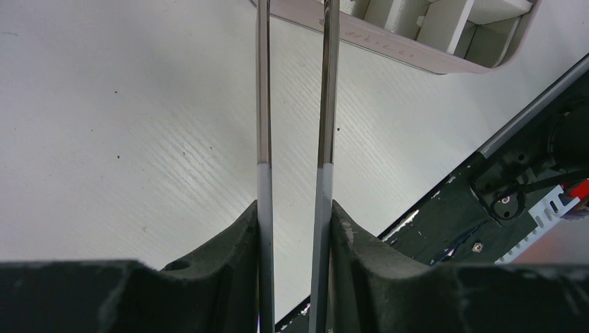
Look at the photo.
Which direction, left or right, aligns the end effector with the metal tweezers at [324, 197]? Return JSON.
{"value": "right"}
